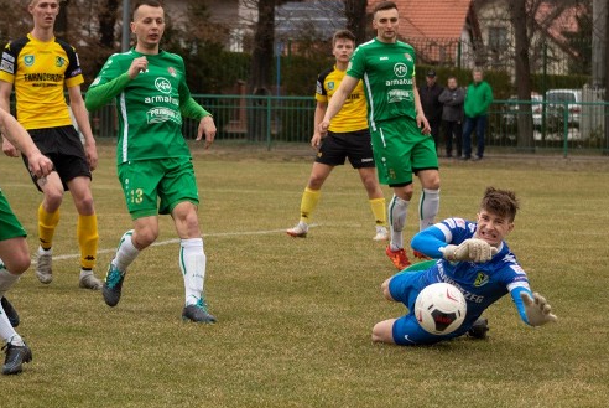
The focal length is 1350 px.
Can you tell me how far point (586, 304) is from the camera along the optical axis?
9641 mm

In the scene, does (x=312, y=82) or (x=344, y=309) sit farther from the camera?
(x=312, y=82)

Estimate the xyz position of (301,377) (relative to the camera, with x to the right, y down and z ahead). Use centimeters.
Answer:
(-2, 89, 694)

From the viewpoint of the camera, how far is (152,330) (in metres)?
8.37

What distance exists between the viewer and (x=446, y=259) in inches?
290

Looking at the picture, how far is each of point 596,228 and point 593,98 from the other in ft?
65.7

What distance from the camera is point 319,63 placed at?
38.3 metres

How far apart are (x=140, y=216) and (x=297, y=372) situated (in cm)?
230

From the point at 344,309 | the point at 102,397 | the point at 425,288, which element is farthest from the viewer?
the point at 344,309

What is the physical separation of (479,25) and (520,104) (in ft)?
148

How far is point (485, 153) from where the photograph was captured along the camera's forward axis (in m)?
31.7

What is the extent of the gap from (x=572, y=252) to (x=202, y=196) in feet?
27.1

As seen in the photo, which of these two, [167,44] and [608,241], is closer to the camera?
[608,241]

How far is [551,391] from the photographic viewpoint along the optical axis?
6.64m

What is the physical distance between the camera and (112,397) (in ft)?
21.2

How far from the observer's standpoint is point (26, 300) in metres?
9.63

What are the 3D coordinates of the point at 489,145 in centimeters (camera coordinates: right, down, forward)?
(440, -138, 3202)

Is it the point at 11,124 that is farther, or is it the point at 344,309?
the point at 344,309

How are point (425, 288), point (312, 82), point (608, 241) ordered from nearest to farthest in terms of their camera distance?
point (425, 288)
point (608, 241)
point (312, 82)

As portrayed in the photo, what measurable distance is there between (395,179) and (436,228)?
4228 mm

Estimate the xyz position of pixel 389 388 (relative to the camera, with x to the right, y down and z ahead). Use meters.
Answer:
(0.42, 0.91, 6.67)

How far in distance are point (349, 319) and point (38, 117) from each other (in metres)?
3.24

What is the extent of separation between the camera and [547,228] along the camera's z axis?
15.6 meters
